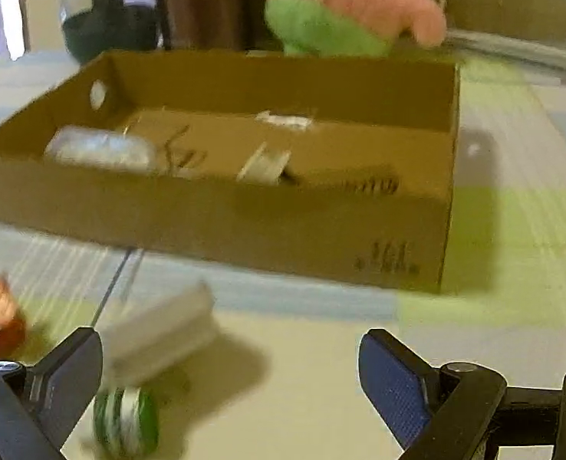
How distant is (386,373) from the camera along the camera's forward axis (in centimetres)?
11.2

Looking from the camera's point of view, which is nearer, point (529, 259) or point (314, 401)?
point (314, 401)

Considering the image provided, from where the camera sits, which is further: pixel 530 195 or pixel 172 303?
pixel 530 195

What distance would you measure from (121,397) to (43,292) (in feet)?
0.444

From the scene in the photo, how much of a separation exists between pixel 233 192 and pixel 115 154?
0.320 ft

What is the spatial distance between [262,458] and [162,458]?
45 mm

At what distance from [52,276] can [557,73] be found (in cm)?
55.9

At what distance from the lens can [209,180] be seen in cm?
31.5

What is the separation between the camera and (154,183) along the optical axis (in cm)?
32.7

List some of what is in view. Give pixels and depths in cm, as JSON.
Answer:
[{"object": "green-striped roll", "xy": [125, 418], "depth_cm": 22.7}]

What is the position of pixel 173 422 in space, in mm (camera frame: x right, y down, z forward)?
(-50, 91, 257)

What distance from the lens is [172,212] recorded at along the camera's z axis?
336mm

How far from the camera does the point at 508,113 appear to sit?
0.510m

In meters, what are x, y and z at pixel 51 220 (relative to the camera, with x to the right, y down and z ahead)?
(-0.160, -0.006, 0.376)

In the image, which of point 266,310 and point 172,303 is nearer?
point 172,303

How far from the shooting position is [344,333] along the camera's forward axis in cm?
30.1

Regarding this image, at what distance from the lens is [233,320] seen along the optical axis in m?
0.313

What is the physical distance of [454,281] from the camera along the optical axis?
32.7 centimetres
